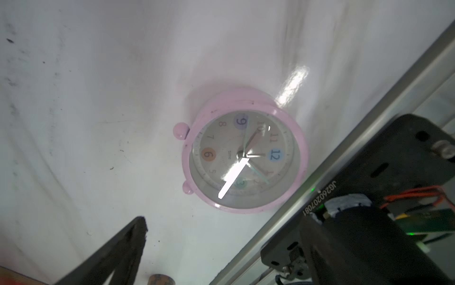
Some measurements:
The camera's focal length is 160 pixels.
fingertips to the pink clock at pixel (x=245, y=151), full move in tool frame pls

Right by 0.017 m, up by 0.021 m, forward by 0.046 m.

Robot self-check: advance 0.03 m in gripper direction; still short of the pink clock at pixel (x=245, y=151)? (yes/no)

Yes.

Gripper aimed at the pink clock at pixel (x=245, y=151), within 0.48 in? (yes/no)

No.

